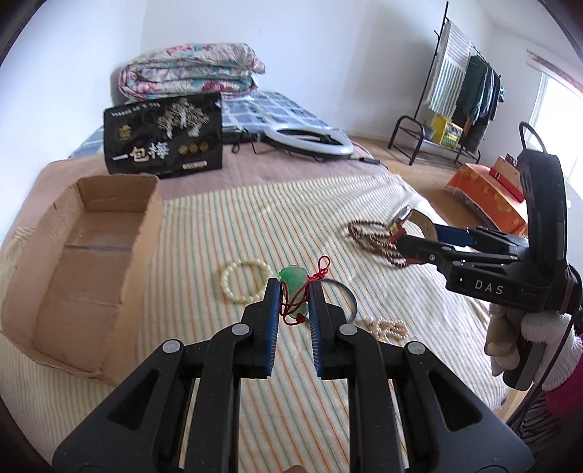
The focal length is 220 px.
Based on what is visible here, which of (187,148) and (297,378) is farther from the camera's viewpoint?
(187,148)

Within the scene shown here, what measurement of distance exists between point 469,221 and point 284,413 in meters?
1.65

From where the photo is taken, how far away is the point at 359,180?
48.4 centimetres

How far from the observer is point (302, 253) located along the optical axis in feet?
0.96

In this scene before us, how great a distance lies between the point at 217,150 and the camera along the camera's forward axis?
39.3 cm

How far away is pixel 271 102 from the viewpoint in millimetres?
1114

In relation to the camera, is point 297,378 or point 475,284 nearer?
point 475,284

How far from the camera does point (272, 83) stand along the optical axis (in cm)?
140.3

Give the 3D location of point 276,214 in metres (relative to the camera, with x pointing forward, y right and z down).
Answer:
(0.341, -0.025, -0.023)

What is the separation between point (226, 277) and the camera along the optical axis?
0.792ft

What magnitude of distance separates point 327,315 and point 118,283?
0.786 ft

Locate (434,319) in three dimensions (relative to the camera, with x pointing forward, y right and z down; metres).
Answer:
(0.244, 0.194, 0.123)

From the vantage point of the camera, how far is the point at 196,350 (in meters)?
0.07

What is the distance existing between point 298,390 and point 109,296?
22.1cm

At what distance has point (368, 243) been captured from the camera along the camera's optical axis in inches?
12.95

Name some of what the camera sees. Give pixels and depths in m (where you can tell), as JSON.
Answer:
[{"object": "orange box", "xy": [488, 193]}, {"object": "green jade pendant", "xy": [296, 283], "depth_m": 0.121}, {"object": "open cardboard box", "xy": [84, 255]}, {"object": "clothes rack", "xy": [459, 91], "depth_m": 1.409}]

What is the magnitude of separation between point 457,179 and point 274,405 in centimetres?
182.7

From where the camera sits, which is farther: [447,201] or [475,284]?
[447,201]
